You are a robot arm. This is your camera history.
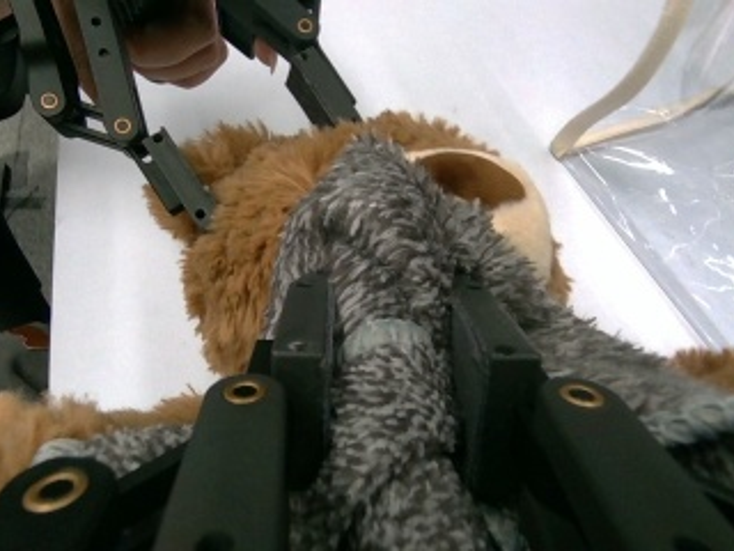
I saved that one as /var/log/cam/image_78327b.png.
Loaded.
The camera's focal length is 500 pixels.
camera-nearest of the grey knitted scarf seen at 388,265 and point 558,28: grey knitted scarf seen at 388,265
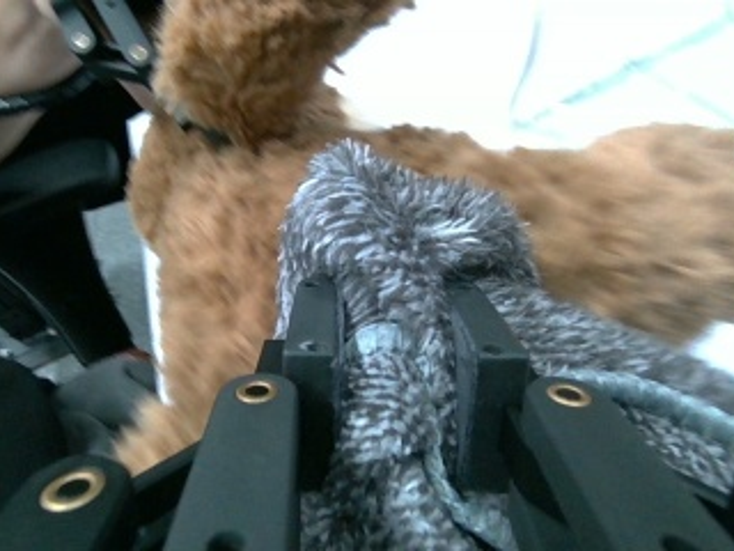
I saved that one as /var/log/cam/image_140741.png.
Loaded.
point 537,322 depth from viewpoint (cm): 9.8
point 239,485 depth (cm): 5.1
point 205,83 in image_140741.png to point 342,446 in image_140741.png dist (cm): 14.3
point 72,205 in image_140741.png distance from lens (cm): 43.7
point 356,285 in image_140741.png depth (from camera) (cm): 9.3
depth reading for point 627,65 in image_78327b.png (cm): 33.6
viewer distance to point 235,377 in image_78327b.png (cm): 6.9
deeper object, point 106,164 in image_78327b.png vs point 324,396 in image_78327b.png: point 106,164 in image_78327b.png
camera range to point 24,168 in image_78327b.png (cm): 129.8
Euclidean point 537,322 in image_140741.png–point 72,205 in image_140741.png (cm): 46.0
